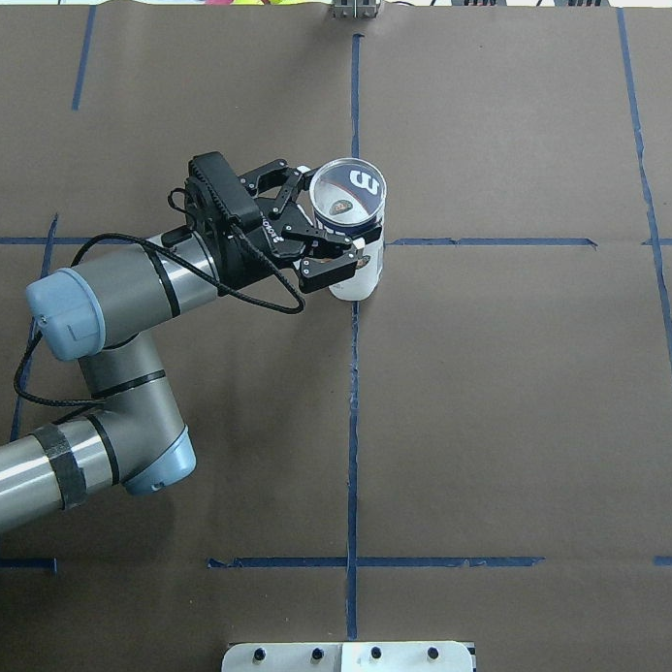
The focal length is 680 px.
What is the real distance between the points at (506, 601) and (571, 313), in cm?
35.6
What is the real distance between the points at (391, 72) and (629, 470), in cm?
63.7
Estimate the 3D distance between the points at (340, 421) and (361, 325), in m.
0.125
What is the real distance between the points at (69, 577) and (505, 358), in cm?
56.0
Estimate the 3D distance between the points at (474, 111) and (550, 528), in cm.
57.8
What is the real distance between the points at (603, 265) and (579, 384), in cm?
17.0
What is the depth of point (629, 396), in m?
0.824
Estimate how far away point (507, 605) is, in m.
0.741
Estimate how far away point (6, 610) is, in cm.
73.5
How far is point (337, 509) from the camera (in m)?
0.777
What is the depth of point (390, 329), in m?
0.854
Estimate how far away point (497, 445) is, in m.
0.799
